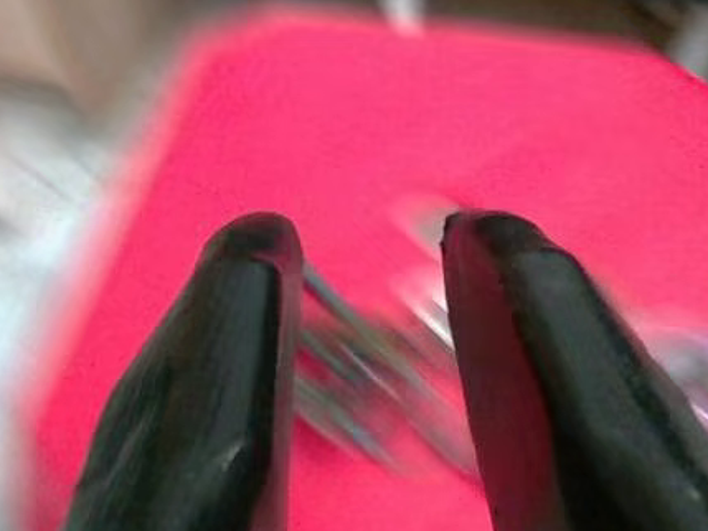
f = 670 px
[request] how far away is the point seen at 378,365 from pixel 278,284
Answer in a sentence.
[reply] The 3D distance between pixel 278,284 and the point seen at 378,365 comes to 12.7 centimeters.
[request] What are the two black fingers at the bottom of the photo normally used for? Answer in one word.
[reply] Gripping
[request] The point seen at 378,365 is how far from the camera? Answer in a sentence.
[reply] The point seen at 378,365 has a depth from the camera of 19.6 centimeters.
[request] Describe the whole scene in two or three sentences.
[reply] Two dark gripper fingers reach into view from the bottom of the photo, over a bright pinkish-red surface. Between and beyond them are several blurry, thin, greyish shiny objects, with another shiny item at the right edge. The picture is blurred, and a pale area is visible to the left of the surface.
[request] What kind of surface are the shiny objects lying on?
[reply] A flat, bright pinkish-red surface
